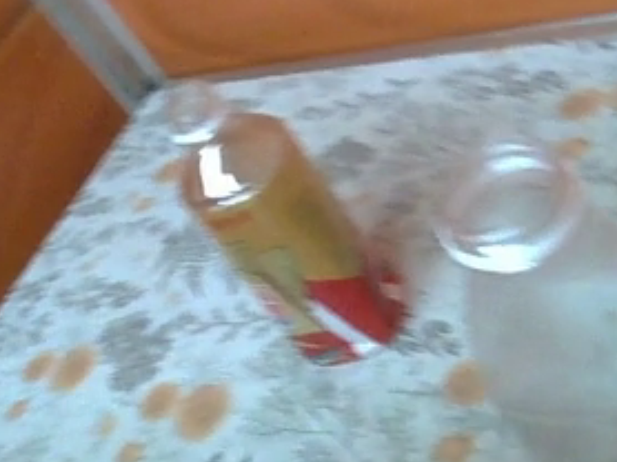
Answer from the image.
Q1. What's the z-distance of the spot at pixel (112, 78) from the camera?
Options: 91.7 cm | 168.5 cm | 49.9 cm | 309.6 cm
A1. 91.7 cm

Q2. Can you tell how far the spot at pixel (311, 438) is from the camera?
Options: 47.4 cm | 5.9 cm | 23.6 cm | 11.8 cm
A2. 47.4 cm

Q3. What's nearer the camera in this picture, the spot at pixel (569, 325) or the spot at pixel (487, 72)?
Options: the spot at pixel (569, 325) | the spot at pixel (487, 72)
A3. the spot at pixel (569, 325)

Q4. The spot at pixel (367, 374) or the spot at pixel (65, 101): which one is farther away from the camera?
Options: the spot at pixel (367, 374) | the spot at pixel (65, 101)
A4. the spot at pixel (65, 101)

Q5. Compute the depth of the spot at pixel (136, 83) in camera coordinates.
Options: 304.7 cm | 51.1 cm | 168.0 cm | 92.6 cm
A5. 92.6 cm

